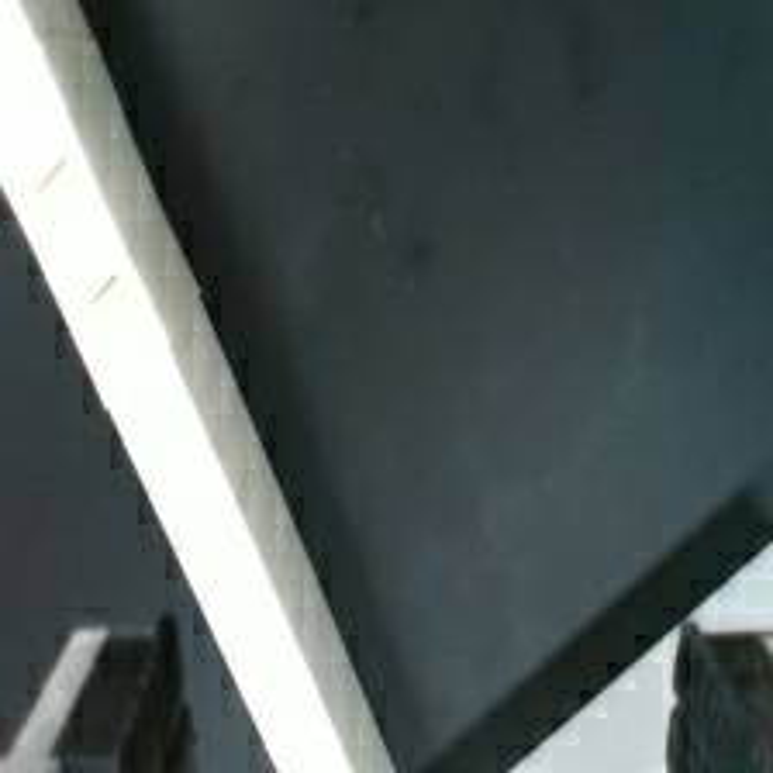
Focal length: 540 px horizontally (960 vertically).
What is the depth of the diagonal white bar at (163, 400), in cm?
15.2
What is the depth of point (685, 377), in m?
0.19
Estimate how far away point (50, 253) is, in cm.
14.2
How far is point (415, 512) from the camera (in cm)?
19.6
